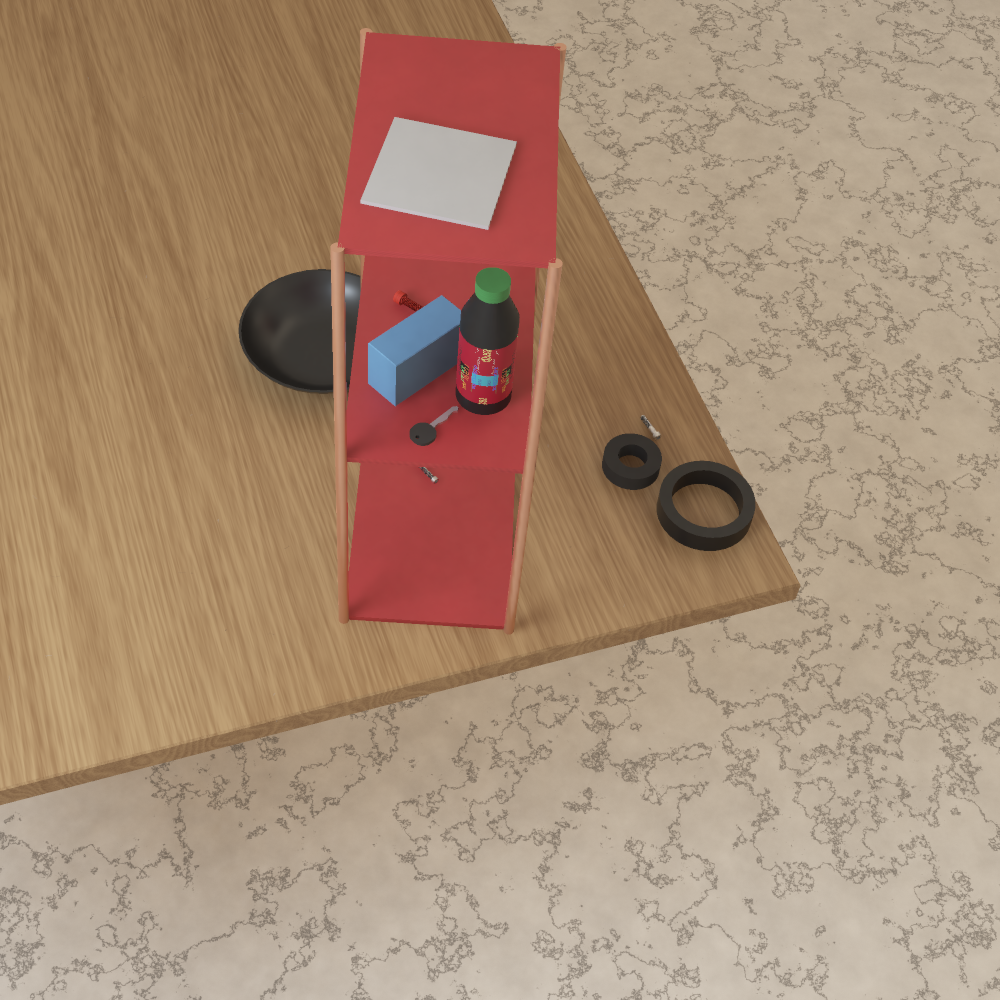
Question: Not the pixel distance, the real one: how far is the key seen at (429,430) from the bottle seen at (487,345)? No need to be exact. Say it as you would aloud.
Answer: Ten centimetres

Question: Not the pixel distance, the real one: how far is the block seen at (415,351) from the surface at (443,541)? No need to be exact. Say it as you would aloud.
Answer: Thirty-one centimetres

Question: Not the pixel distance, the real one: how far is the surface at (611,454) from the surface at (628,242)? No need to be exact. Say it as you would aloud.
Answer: One hundred fifty-eight centimetres

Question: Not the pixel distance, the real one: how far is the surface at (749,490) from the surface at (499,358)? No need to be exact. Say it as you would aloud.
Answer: Forty-four centimetres

